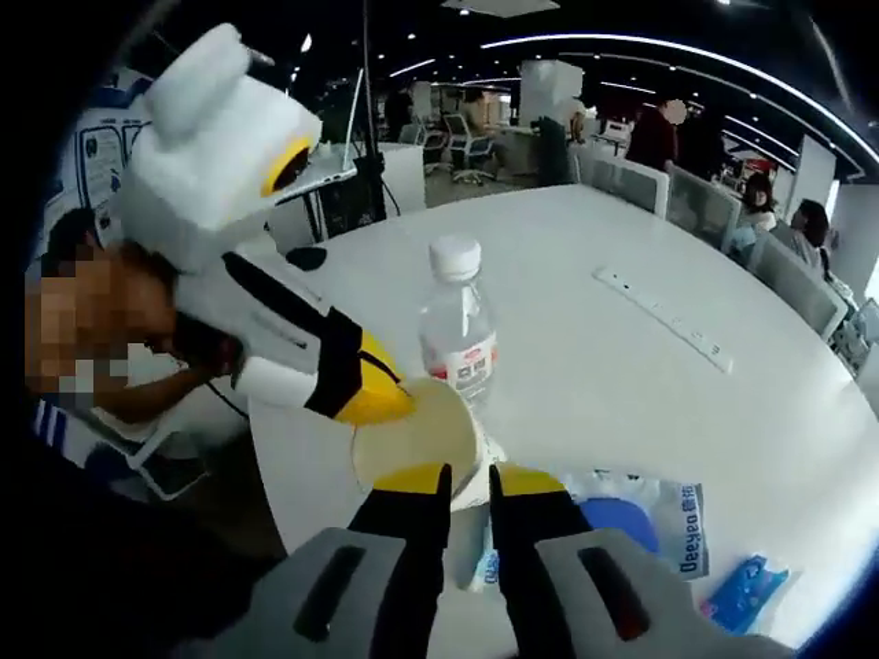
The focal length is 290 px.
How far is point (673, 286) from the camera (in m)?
0.50
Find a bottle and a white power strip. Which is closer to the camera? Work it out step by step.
Bottle: at (459, 342), depth ≈ 21.2 cm
White power strip: at (648, 302), depth ≈ 45.1 cm
Depths: 21.2 < 45.1
Closer to the camera: bottle
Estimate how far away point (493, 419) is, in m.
0.30
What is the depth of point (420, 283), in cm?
47.9
